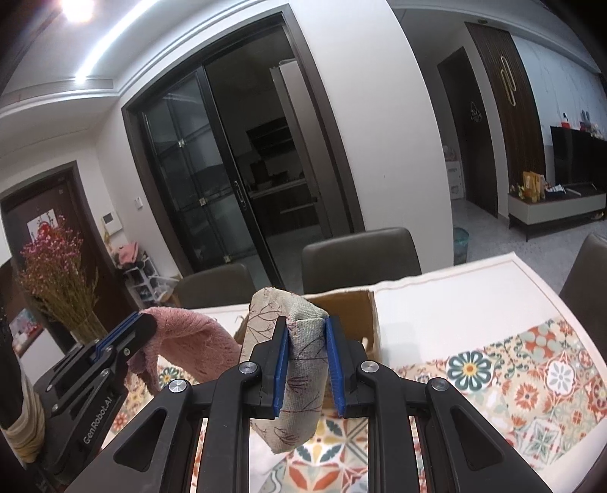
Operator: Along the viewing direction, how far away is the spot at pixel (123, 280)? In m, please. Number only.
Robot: 1.68
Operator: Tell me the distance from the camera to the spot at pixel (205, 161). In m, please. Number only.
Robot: 1.47
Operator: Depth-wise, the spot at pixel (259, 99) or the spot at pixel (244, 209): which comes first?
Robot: spot at pixel (244, 209)
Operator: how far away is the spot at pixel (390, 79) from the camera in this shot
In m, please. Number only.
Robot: 0.95
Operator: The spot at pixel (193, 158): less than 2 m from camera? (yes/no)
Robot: yes
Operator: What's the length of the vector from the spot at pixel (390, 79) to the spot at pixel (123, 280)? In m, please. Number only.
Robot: 2.59
